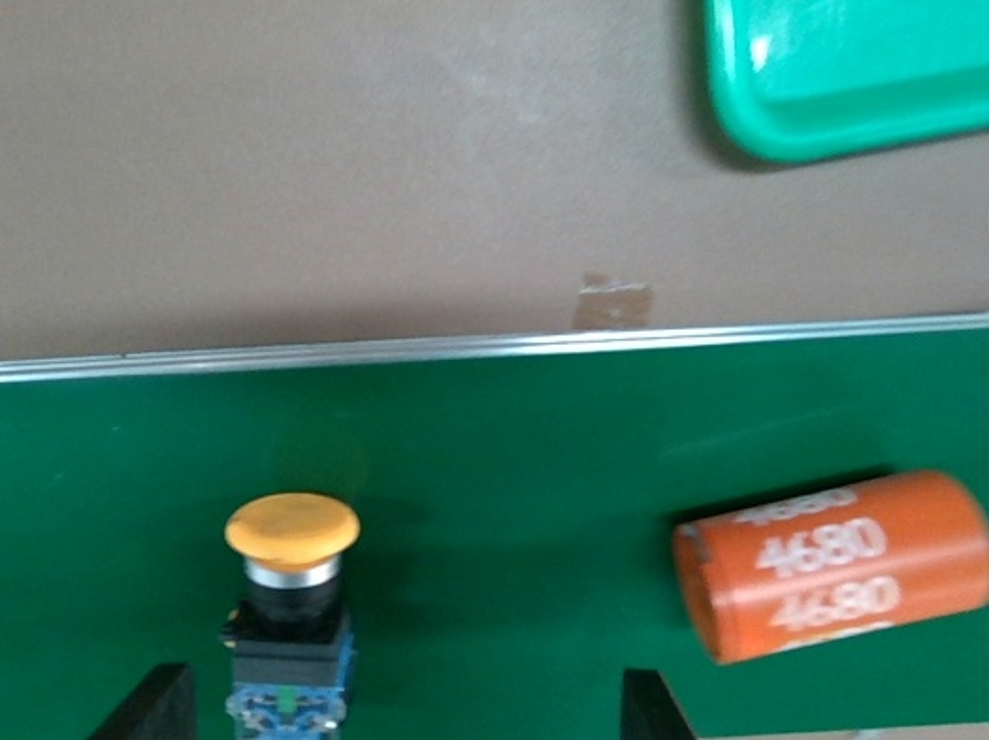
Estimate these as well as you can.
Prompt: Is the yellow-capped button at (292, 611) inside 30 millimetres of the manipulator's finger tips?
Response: Nope

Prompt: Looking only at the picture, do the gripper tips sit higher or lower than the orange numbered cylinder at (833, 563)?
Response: Lower

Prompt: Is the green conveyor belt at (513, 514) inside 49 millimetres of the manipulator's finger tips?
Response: Nope

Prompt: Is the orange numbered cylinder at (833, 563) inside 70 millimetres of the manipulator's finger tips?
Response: Nope

